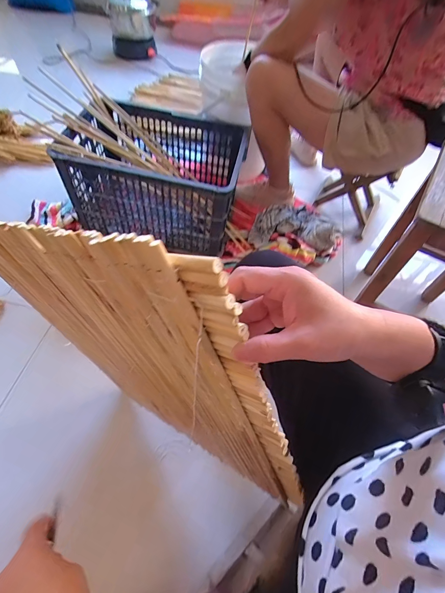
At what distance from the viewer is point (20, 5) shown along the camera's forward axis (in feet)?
6.20

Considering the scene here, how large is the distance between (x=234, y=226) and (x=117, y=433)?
719mm

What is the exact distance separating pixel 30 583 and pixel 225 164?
105.9 cm

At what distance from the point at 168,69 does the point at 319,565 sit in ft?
6.49

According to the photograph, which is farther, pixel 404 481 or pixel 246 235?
pixel 246 235

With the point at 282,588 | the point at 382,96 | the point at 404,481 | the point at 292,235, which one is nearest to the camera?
the point at 404,481

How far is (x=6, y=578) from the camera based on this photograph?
0.793ft

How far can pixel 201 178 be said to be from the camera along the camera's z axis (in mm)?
1106

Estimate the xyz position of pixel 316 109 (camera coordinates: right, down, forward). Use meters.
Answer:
(0.238, -0.476, 0.768)

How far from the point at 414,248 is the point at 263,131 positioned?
59.9 centimetres

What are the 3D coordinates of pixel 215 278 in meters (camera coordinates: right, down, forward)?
(-0.004, -0.011, 0.196)

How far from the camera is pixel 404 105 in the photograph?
2.458 feet

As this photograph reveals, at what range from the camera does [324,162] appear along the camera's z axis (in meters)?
0.90

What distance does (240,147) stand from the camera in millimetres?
971

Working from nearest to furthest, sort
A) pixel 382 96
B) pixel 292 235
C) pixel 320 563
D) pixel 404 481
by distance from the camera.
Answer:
pixel 404 481 → pixel 320 563 → pixel 382 96 → pixel 292 235

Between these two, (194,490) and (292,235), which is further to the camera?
(292,235)

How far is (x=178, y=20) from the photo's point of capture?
195.8cm

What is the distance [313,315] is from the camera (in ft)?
0.73

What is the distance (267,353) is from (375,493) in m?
0.20

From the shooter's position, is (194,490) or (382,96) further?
(382,96)

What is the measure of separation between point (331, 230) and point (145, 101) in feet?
3.33

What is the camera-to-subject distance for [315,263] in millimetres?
1008

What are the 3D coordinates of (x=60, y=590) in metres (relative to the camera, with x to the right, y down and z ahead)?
(-0.127, 0.230, 0.236)
